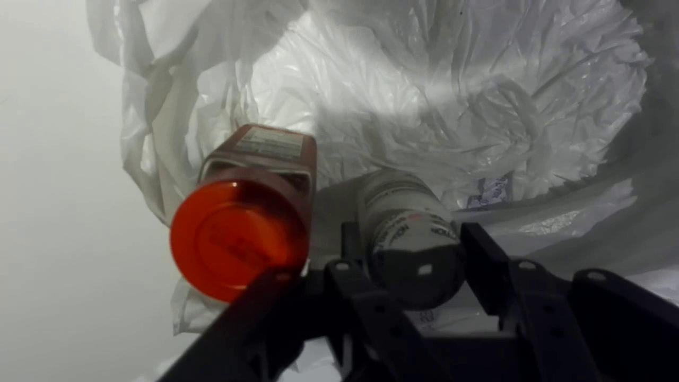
distance from camera to point 562,41 - 0.208 m
point 626,104 → point 562,41 length - 0.052 m
deeper of point 168,350 and point 526,41 - point 168,350
point 585,60 depth from viewpoint - 0.210 m
point 526,41 distance from point 585,60 - 0.034 m
